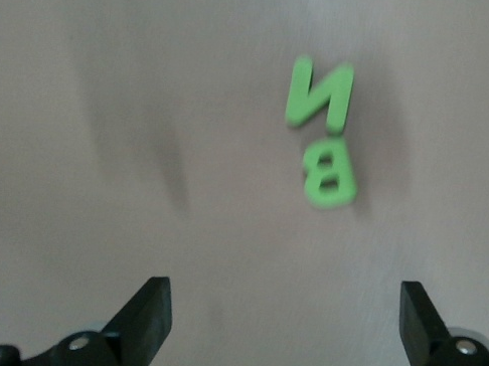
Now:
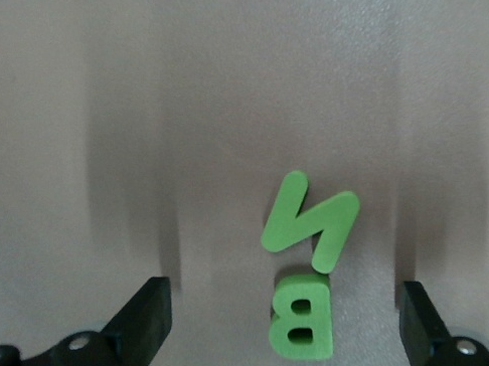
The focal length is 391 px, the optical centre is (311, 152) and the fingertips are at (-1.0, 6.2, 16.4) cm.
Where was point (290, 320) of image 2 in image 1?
[319, 174]
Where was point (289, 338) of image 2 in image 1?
[320, 191]
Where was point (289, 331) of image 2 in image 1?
[319, 184]
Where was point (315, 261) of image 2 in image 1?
[329, 121]
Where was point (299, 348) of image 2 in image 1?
[330, 197]
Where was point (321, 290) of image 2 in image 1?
[338, 143]
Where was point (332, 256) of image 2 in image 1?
[341, 113]
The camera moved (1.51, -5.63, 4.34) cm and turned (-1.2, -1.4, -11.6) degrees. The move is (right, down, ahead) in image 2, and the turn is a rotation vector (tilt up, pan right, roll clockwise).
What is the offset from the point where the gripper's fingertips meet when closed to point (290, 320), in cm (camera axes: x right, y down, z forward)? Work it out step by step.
Match in image 1: (319, 174)
Lens distortion: small
Corrected for the turn = (319, 174) rotated by (1.2, 1.4, 11.6) degrees = (325, 168)
Shift in y = 168 - 320 = -152 px
Pixels from centre = 168 - 152 = 16 px
Depth = (focal length · move down - pixels from centre · move ahead) / shift = (391 · (-5.63) - 16 · 4.34) / (-152) = (-2201.33 - 69.44) / (-152) = -2270.77 / (-152) = 14.9 cm
Right of the camera = (x - centre x) · depth / focal length = (290 - 311) · 14.9 / 391 = -0.8 cm
Down from the camera = (y - centre y) · depth / focal length = (320 - 152) · 14.9 / 391 = 6.4 cm
Offset = (right, down, depth) - fingertips = (-0.8, 6.4, 14.9) - (-1.0, 6.2, 16.4) = (0.2, 0.2, -1.5) cm
Between the fingers? yes
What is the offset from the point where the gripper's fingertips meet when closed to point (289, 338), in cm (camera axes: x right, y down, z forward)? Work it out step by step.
Match in image 1: (320, 191)
Lens distortion: small
Corrected for the turn = (320, 191) rotated by (1.2, 1.4, 11.6) degrees = (322, 185)
Shift in y = 185 - 338 = -153 px
Pixels from centre = 185 - 152 = 33 px
Depth = (focal length · move down - pixels from centre · move ahead) / shift = (391 · (-5.63) - 33 · 4.34) / (-153) = (-2201.33 - 143.22) / (-153) = -2344.55 / (-153) = 15.3 cm
Right of the camera = (x - centre x) · depth / focal length = (289 - 311) · 15.3 / 391 = -0.9 cm
Down from the camera = (y - centre y) · depth / focal length = (338 - 152) · 15.3 / 391 = 7.3 cm
Offset = (right, down, depth) - fingertips = (-0.9, 7.3, 15.3) - (-1.0, 6.2, 16.4) = (0.1, 1.1, -1.1) cm
Between the fingers? maybe
